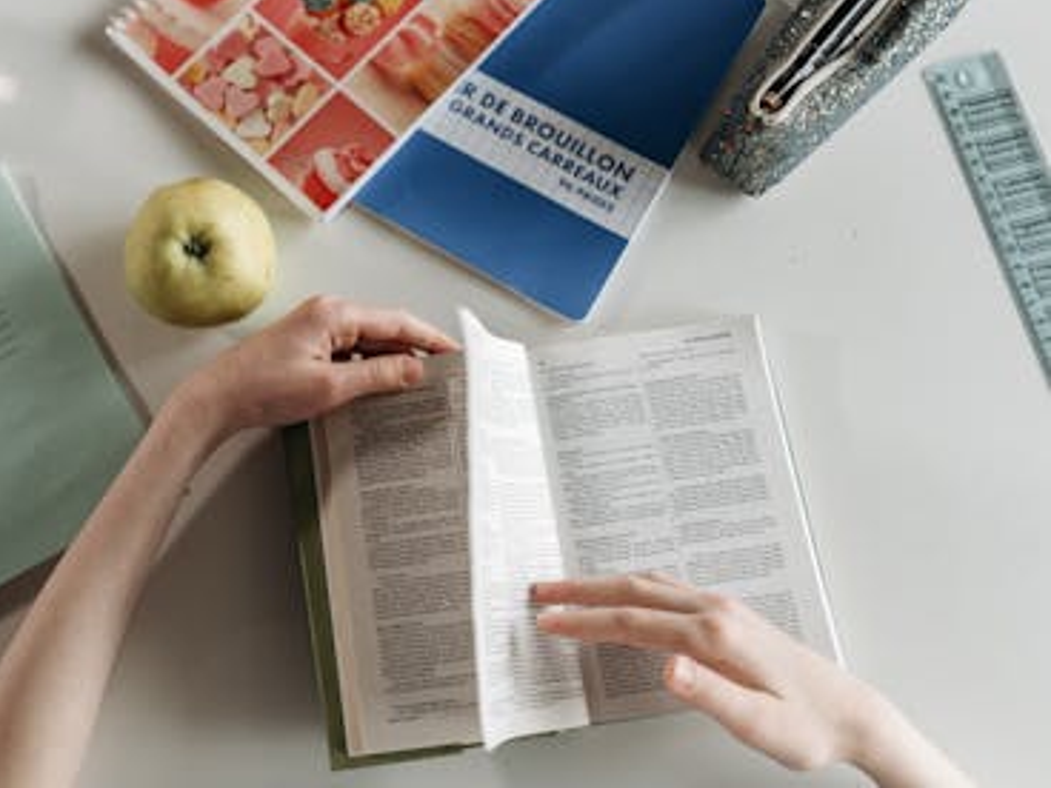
The object referred to as the book page at (512, 552) is roughly 8.5 in long.
The open book at (529, 518) has a width of 10.5 in.
Measured from the camera, the blue book cover at (569, 112) is 36.9 in away.
The green apple is roughly 3.0 in across.
The distance between the lens and the green apple is 34.0 in.
